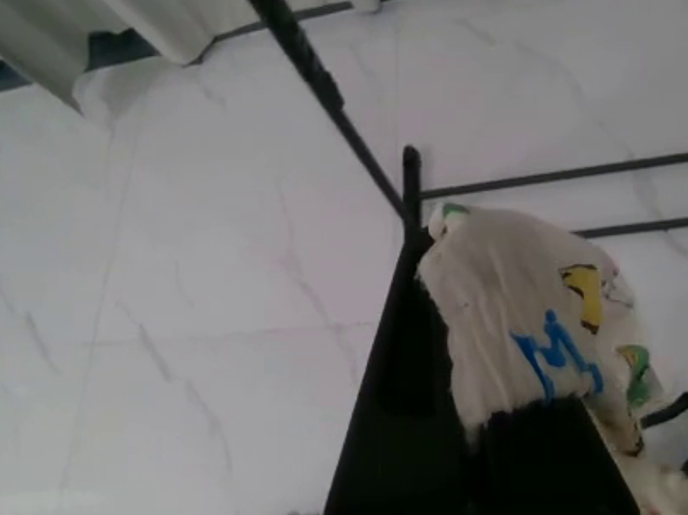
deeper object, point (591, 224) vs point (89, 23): Point (89, 23)
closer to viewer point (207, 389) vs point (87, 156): Point (207, 389)
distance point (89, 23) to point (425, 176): 1.20 m
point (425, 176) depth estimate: 1.29 m
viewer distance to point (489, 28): 1.37 m
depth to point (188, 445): 1.27 m
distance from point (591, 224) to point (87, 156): 1.45 m
